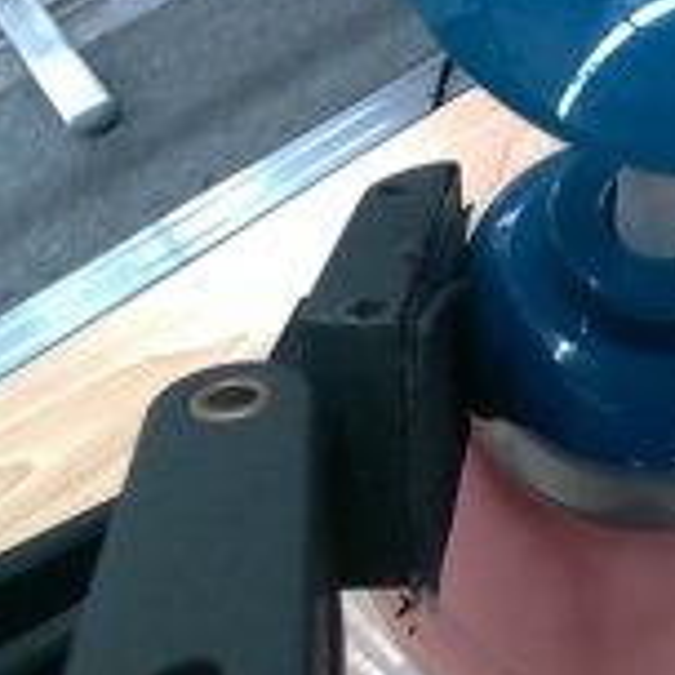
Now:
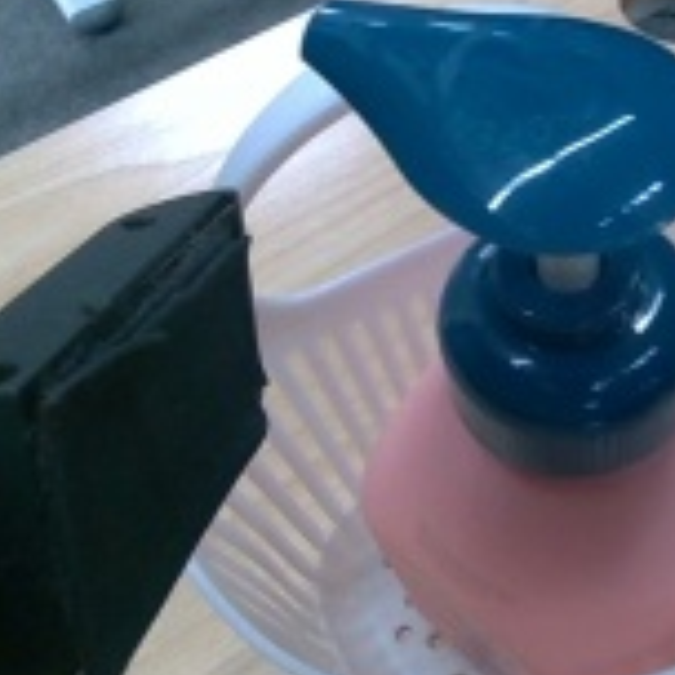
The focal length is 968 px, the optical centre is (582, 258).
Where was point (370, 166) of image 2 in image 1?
hidden
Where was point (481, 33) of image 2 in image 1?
moved
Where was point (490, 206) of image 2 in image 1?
moved
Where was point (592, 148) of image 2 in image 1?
moved
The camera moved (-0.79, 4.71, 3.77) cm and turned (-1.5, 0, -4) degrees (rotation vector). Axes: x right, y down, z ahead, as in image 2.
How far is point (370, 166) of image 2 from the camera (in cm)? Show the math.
Match in image 1: hidden, so can't triangulate
Depth ≈ 32.1 cm
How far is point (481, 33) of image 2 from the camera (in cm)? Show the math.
Match in image 1: it moved, so can't triangulate
Depth ≈ 10.3 cm
